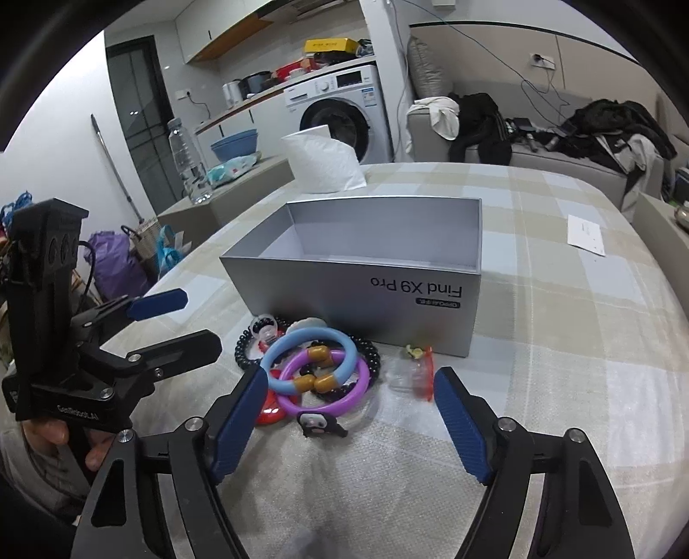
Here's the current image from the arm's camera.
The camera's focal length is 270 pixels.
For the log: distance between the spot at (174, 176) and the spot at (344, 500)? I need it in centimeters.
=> 258.5 centimeters
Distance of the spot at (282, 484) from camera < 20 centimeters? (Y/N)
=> Y
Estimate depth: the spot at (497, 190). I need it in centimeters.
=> 33.4 centimeters
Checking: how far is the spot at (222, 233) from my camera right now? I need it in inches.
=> 16.5 inches
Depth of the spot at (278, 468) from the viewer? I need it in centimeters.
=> 12.1 centimeters
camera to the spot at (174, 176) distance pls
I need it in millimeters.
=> 1774 millimeters
